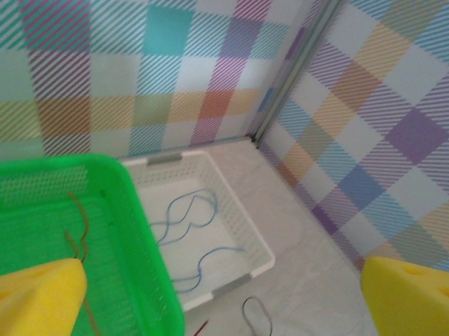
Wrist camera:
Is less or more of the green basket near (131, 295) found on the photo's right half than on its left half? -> less
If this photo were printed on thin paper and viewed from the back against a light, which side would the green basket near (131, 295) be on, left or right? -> right
